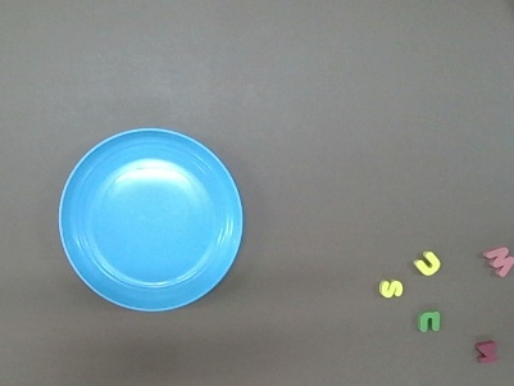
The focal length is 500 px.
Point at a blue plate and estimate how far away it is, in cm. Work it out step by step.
Location: (151, 204)
Opposite edges: (59, 219), (241, 219)
Span in pixels = 241 - 59 = 182 px
Real span ≈ 19.7 cm
Depth = focal length × real span / span in pixels = 500 × 19.7 / 182 = 54.1 cm
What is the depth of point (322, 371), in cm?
59.5
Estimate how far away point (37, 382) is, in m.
0.593
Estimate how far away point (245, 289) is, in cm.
57.6
